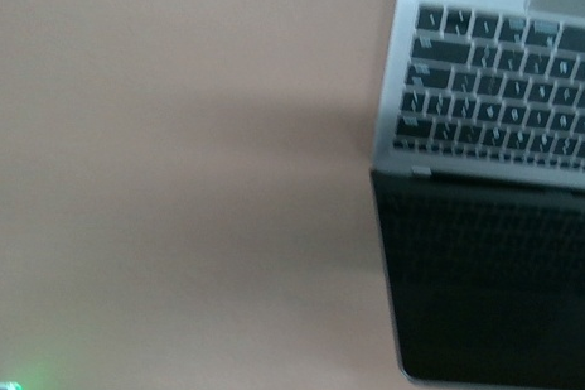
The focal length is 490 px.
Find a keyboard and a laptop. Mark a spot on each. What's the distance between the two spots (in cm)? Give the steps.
Keyboard: pixel (503, 87), depth: about 34.7 cm
Laptop: pixel (546, 176), depth: about 38.2 cm
Offset across the image: about 7.5 cm
Depth offset = 38.2 - 34.7 = 3.5 cm
Straight-line distance = sqrt(offset across the image^2 + depth offset^2) = sqrt(7.5^2 + 3.5^2) = 8.3 cm
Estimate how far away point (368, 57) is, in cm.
34.0
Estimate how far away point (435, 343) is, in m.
0.23
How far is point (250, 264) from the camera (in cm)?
42.2
